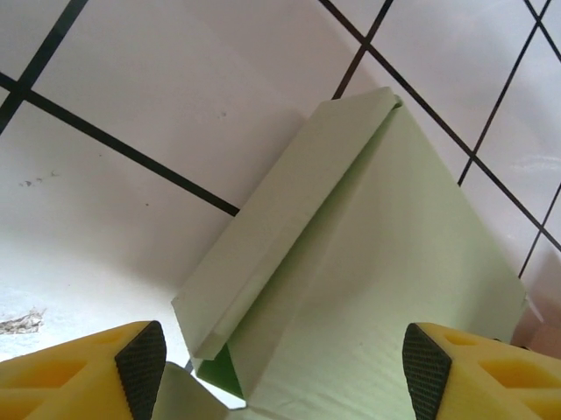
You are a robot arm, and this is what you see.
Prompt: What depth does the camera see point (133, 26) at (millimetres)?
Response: The camera is 121 mm from point (133, 26).

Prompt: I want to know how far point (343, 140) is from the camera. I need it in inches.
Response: 4.6 in.

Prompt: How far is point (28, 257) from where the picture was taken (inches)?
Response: I'd say 4.6 in.

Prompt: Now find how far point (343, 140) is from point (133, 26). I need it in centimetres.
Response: Around 8.4 cm, point to point.

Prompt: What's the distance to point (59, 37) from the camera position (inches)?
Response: Roughly 4.4 in from the viewpoint.

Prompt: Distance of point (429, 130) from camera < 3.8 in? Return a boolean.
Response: False

